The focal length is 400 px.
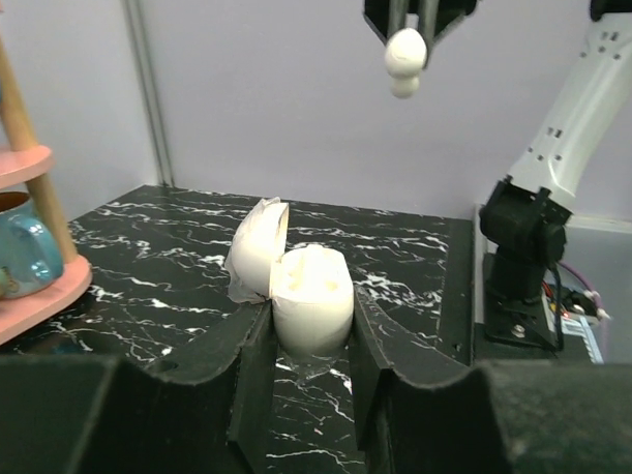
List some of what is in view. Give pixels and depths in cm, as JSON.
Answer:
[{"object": "white earbud", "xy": [405, 56], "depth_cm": 15.5}]

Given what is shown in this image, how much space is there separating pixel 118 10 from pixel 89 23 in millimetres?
82

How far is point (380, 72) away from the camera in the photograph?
2.438ft

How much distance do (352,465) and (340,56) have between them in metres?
0.77

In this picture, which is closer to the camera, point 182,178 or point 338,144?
point 338,144

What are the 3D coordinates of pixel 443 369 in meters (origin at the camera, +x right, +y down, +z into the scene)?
(0.023, 0.025, 0.074)

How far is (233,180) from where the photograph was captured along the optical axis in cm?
95.7

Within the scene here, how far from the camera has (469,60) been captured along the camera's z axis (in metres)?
0.69

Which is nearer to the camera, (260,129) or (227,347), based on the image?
(227,347)

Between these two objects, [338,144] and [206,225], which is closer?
[206,225]

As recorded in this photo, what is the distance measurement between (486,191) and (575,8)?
12.48 inches

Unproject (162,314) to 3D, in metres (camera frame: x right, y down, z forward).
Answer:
(-0.198, 0.100, 0.518)

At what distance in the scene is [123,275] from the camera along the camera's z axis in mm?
603

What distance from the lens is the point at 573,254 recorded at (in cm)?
62.3

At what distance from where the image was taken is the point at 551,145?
16.72 inches

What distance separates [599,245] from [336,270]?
0.69m

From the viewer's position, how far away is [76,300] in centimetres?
54.9

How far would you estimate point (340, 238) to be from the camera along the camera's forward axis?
0.69m
